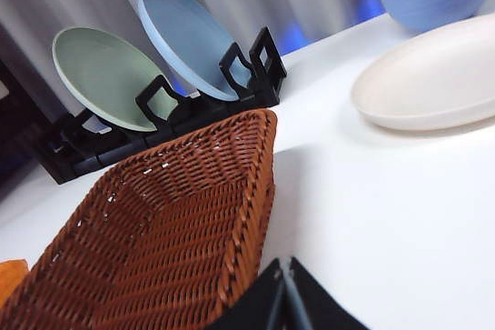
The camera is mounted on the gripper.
<question>How much lateral travel brings the tool tip in line with the basket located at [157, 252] (centimetres)? Count right as positive.</question>
<answer>-11.4</answer>
<question>find the forward offset of the basket from the fingertips along the gripper's pointing direction
[centimetres]</question>
<answer>20.9</answer>
